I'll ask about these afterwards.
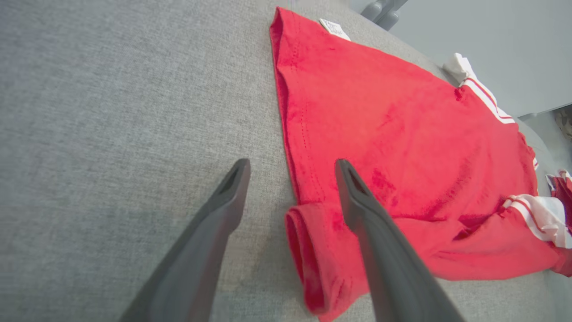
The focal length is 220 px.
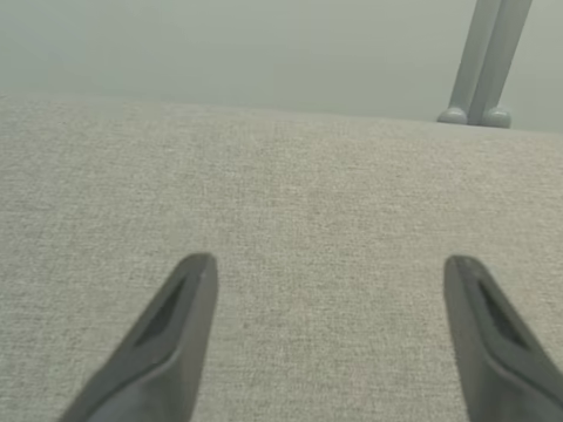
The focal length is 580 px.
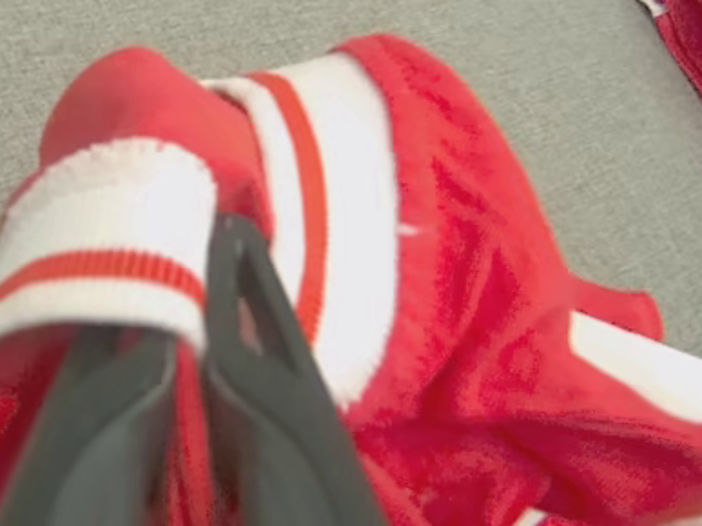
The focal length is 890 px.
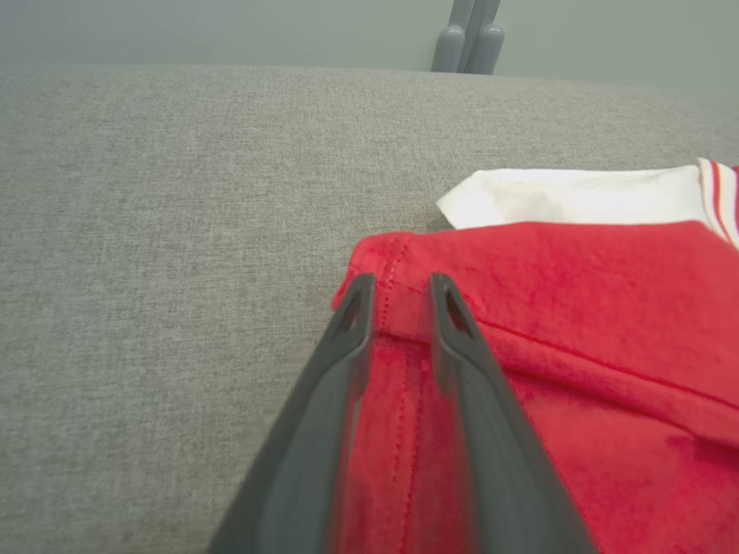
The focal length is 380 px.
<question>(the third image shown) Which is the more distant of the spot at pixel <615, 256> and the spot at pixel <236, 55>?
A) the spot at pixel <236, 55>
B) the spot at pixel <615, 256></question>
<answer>B</answer>
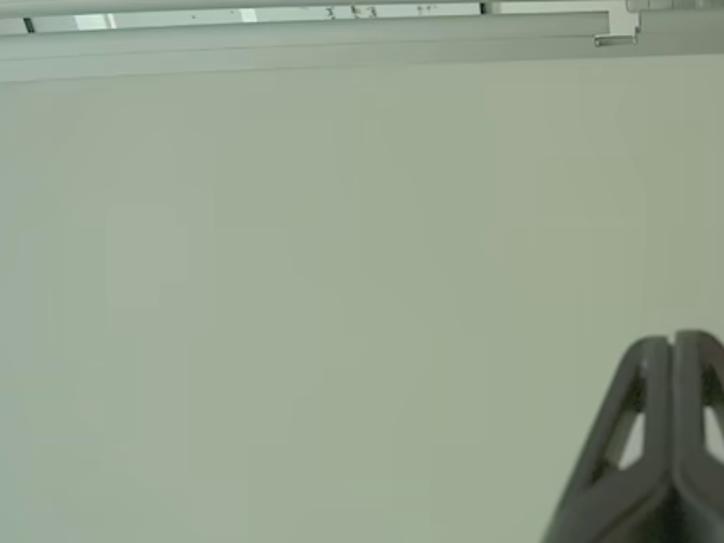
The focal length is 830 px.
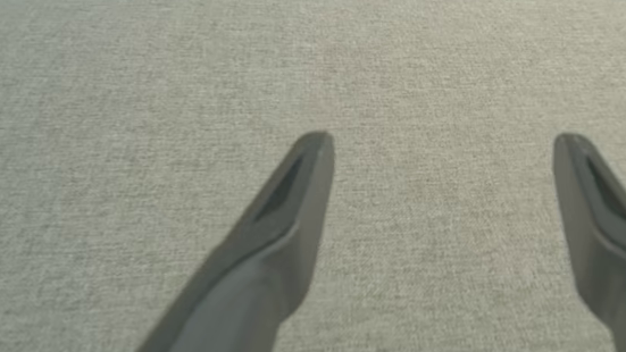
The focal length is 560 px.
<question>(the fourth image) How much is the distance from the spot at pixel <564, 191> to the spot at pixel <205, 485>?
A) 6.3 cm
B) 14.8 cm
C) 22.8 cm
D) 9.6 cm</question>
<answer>B</answer>
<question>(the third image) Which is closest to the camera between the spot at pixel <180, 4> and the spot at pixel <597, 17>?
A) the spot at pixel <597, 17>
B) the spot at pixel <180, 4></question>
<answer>B</answer>
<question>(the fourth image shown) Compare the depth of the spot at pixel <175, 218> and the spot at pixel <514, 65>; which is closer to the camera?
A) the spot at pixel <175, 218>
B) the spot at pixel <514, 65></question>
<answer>A</answer>
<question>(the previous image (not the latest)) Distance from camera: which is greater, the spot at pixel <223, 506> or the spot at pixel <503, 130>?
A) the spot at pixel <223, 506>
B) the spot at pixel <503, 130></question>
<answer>A</answer>
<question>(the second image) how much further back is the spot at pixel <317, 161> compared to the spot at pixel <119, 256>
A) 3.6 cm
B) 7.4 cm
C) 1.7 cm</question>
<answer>B</answer>
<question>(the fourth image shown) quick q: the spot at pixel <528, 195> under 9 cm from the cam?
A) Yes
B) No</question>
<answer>B</answer>
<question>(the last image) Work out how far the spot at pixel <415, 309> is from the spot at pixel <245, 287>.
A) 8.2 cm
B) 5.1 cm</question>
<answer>A</answer>
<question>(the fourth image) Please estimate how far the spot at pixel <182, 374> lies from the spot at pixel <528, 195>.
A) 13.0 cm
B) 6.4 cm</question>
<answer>A</answer>
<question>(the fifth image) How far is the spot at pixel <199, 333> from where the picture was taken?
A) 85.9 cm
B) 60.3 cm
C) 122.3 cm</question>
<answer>A</answer>
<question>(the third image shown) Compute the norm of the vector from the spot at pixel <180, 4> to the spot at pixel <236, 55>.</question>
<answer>2.1 cm</answer>
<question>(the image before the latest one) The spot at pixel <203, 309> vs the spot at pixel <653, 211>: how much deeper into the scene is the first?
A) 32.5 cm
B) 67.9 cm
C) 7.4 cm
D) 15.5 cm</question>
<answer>D</answer>
